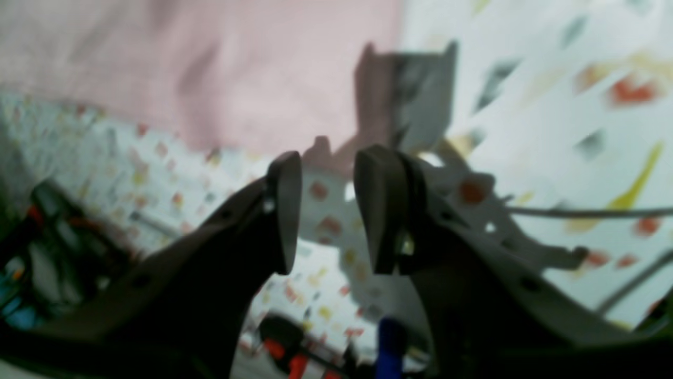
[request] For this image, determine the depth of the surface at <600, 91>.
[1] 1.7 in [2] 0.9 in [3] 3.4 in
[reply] 3
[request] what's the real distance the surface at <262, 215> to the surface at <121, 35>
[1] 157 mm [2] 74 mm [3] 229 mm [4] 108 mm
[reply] 1
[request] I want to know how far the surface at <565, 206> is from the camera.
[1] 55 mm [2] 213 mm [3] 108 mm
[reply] 3
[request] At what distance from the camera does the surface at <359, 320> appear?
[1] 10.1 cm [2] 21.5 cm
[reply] 2
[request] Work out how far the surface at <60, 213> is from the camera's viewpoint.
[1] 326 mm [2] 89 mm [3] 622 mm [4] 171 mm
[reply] 1
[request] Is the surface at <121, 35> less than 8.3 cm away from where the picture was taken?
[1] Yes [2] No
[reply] 2
